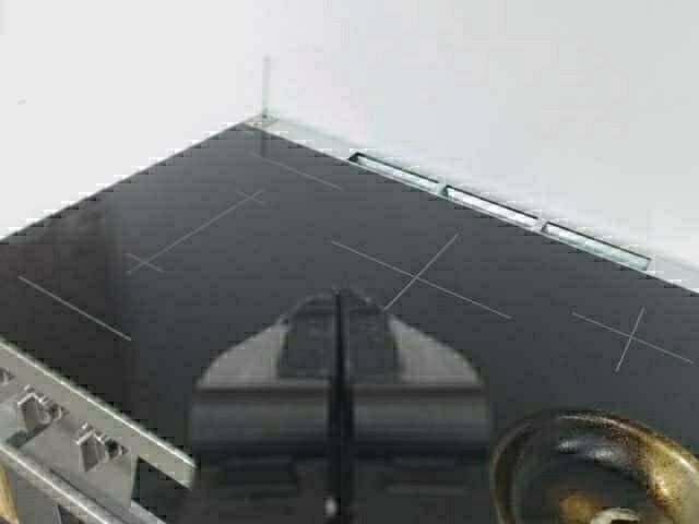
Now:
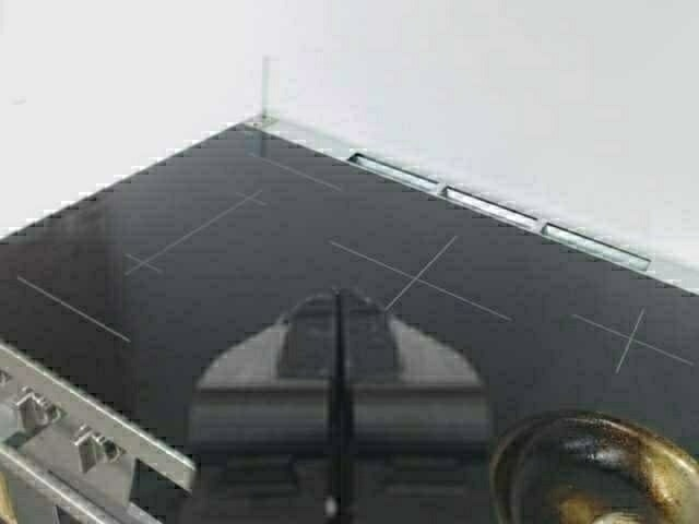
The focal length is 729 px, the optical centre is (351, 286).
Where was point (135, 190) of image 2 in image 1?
[136, 190]
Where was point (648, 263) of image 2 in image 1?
[648, 263]
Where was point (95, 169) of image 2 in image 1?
[96, 169]
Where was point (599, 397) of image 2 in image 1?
[599, 396]
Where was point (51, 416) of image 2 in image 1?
[53, 415]
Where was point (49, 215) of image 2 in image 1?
[49, 215]
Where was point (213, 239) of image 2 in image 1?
[213, 239]
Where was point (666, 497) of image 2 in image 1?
[667, 494]
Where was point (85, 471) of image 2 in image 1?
[86, 470]
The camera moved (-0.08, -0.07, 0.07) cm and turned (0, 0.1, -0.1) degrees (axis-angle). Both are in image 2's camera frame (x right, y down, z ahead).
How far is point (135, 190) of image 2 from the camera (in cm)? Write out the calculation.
Same point in image 1: (136, 190)
Lens distortion: small
With the camera's turn undone = (136, 190) rotated by (0, -0.1, 0.1) degrees = (135, 190)
Parallax in x = 135 - 135 = 0 px, too small to triangulate
Estimated depth ~ 91.3 cm
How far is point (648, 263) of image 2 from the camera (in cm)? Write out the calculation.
Same point in image 1: (648, 263)
Lens distortion: small
With the camera's turn undone = (648, 263) rotated by (0, -0.1, 0.1) degrees = (647, 264)
Parallax in x = 647 - 648 = -1 px, too small to triangulate
Estimated depth ~ 87.3 cm
